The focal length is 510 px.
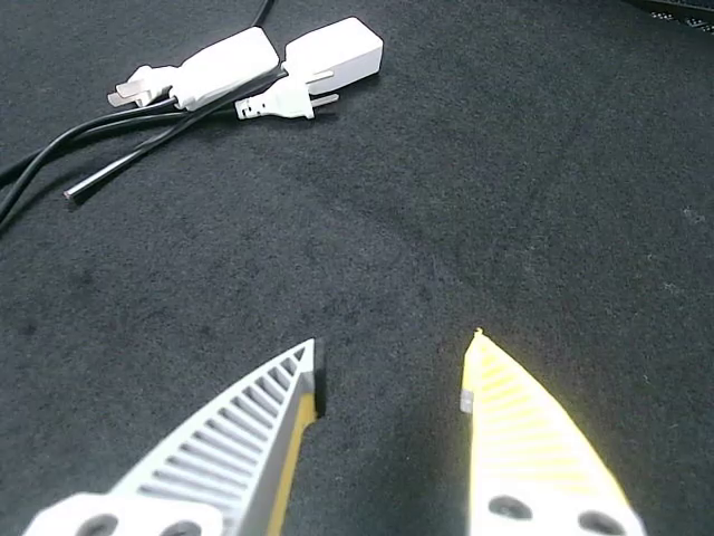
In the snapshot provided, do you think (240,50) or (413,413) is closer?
(413,413)

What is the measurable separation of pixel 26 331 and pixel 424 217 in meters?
0.17

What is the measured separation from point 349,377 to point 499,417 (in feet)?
0.31

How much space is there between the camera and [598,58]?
0.32 metres

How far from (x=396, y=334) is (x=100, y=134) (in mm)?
167

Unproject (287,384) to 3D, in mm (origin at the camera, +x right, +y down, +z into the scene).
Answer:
(-13, 28, 115)

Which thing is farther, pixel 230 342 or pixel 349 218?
pixel 349 218

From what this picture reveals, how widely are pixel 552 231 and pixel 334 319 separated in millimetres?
113

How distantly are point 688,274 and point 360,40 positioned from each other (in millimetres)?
196

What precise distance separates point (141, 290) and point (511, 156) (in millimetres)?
189

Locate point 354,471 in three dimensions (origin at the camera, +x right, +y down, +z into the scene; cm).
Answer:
(0.3, 7.1, 17.1)

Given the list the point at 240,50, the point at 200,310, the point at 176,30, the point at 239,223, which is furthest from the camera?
the point at 176,30

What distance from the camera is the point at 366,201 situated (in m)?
0.24

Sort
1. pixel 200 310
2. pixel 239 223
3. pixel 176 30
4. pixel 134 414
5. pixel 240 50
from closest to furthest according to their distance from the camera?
pixel 134 414 → pixel 200 310 → pixel 239 223 → pixel 240 50 → pixel 176 30

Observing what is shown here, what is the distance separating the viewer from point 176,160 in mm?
239

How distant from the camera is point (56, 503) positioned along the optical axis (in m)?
0.16

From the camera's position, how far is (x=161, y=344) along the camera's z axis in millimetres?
190

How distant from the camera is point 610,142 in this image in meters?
0.28

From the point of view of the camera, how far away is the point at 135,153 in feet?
0.77

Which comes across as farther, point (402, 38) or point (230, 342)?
point (402, 38)

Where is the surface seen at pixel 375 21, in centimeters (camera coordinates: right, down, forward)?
(1.9, -14.9, 31.7)

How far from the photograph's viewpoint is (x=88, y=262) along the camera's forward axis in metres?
0.20

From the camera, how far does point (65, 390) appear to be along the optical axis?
0.18 meters
